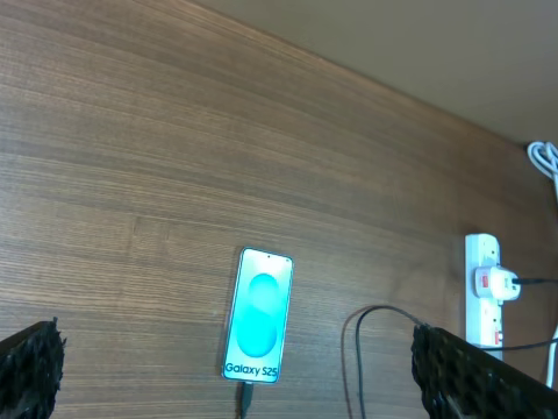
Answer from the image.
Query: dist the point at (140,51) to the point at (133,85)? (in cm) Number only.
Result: 4.4
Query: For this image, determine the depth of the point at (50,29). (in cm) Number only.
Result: 37.6
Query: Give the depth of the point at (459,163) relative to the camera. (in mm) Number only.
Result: 688
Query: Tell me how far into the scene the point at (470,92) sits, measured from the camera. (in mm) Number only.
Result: 640
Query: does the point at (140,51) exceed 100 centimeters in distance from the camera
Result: No.
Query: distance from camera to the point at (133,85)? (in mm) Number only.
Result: 412
